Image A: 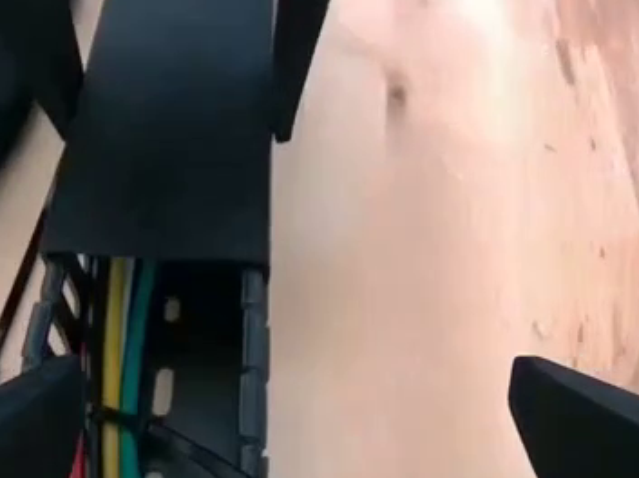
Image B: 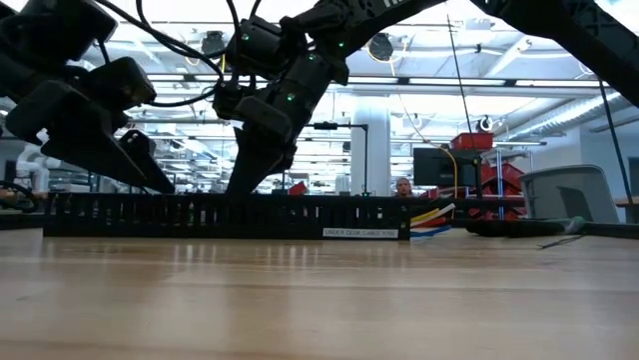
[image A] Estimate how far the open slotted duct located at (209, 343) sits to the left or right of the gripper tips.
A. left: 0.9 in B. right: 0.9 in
A
